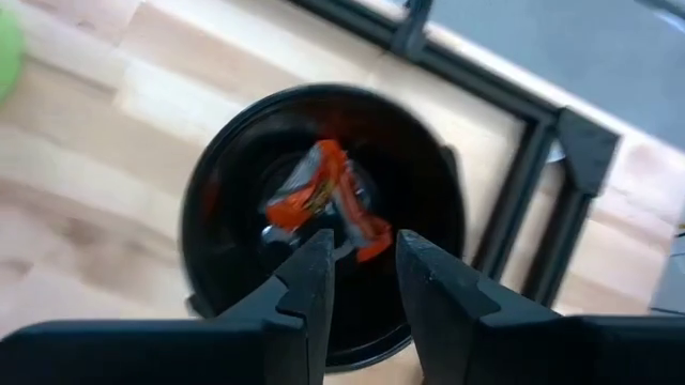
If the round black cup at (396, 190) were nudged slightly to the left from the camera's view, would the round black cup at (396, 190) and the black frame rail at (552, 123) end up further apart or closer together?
further apart

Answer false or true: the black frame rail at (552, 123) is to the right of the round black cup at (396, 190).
true

